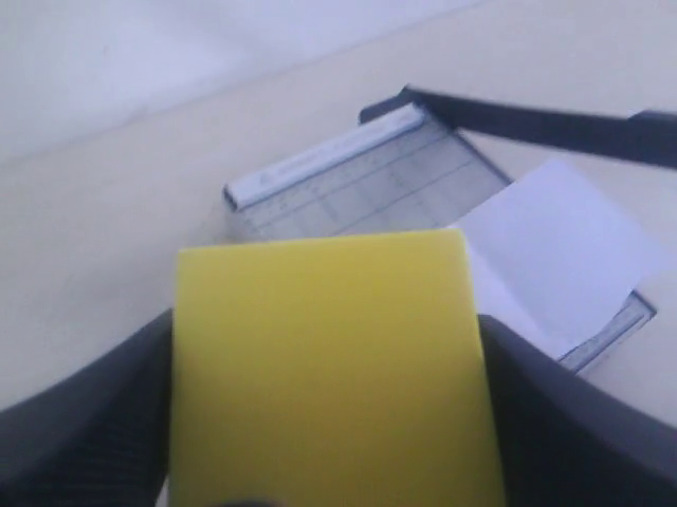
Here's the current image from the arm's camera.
pixel column 498, row 479 depth (centimetres): 9.7
pixel column 413, row 346 camera distance (centimetres): 10.3
pixel column 602, row 62 farther than pixel column 523, row 420 by (centimetres): 43.9
camera-nearest of pixel column 16, row 338 and pixel column 248, row 88: pixel column 16, row 338
depth reading for pixel column 647, row 296 (centimetres): 36.2
3D distance between pixel column 498, row 479 and pixel column 523, row 420 (centimetres): 1.6
